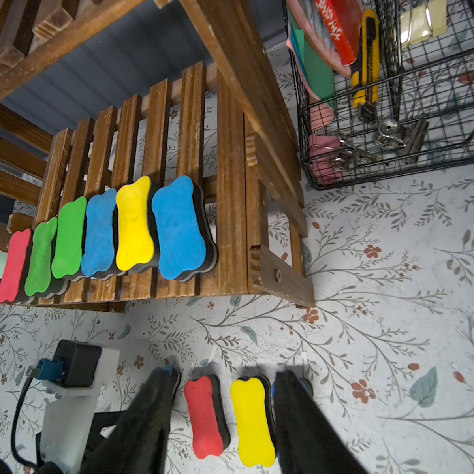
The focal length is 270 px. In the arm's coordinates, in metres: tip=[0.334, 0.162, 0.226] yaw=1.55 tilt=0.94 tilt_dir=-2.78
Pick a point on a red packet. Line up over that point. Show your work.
Red packet: at (335, 25)
Spot straight below the gripper: (323, 361)
Offset right in the picture ≈ 0.067 m
Offset up in the picture ≈ 0.313 m
Picture right, in the arm's axes = (cos(yaw), sin(yaw)) = (cos(1.55), sin(1.55)) = (0.021, 1.000)
Picture up, in the arm's axes = (-sin(yaw), cos(yaw)) = (-1.000, 0.021)
Move = offset right · picture right + offset up · picture up = 0.067 · (0.021, 1.000) + 0.313 · (-1.000, 0.021) = (-0.312, 0.074) m
Goal = tip + move = (0.334, 0.162) + (-0.312, 0.074) = (0.022, 0.236) m
Distance to move = √((-0.312)² + 0.074²) = 0.321 m
Lined up before the move (within 0.02 m)? 0.321 ≥ 0.02, so no
